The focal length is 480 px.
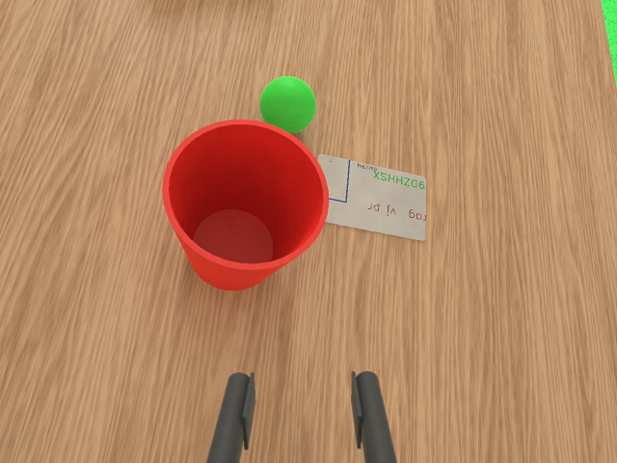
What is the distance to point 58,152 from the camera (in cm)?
31.2

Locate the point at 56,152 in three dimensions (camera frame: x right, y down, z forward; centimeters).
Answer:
(-16.2, -5.1, 31.1)

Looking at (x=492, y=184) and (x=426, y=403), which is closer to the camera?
(x=426, y=403)

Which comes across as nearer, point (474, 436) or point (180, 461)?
point (180, 461)

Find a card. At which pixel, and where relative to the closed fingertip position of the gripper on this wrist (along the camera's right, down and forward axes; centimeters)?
(375, 198), offset (5.1, -8.1, 17.6)

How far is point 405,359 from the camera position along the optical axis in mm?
315

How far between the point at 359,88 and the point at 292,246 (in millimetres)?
179

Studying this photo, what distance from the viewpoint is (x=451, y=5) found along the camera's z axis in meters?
0.45

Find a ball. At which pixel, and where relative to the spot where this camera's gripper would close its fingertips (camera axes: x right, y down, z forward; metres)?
(288, 104), offset (-0.011, -0.142, 0.146)

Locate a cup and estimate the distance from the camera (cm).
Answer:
[244,201], 31.3 cm

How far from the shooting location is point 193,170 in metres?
0.26

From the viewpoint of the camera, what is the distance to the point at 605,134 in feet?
1.44

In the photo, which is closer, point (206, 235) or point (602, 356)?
point (206, 235)

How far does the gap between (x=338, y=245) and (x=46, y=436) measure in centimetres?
20.3

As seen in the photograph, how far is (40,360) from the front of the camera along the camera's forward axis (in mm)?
266

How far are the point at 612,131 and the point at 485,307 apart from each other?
23.1cm

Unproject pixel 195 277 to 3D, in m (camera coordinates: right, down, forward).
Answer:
(-0.071, 0.029, 0.303)

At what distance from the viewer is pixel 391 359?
31.3 cm

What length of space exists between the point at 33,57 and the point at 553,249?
405mm

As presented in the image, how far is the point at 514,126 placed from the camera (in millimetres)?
414
